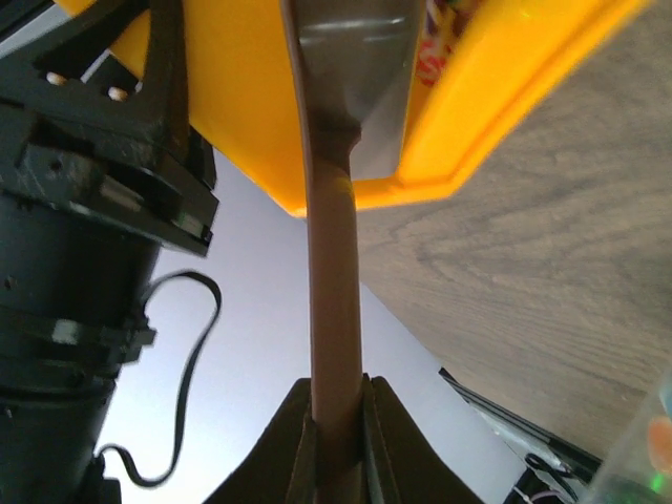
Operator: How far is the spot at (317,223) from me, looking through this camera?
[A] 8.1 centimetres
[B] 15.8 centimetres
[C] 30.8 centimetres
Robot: A
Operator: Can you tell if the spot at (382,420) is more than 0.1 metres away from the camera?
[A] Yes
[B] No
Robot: B
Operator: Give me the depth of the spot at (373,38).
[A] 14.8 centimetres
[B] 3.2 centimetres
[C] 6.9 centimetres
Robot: C
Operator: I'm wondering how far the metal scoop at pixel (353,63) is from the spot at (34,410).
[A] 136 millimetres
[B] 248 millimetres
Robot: A
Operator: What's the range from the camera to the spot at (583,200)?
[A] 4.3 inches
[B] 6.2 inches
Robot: B
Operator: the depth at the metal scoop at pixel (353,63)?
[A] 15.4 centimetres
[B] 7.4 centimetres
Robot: B
